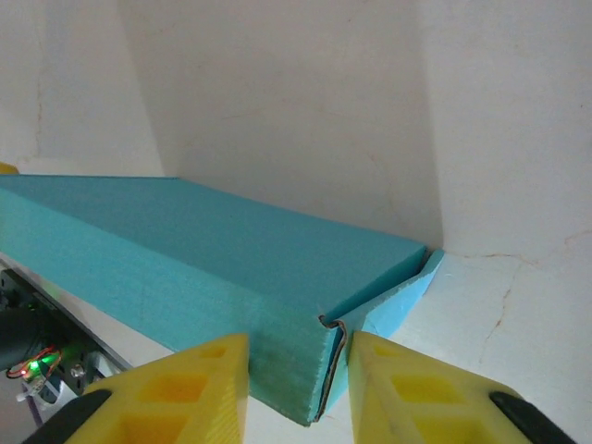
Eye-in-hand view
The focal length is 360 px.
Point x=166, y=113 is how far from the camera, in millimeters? 286 millimeters.
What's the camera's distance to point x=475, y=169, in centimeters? 17.9 centimeters.
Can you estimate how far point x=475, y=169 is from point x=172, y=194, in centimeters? 16.6 centimeters.
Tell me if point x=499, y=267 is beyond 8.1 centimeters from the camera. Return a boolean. True
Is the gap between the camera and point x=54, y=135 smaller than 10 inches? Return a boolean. False
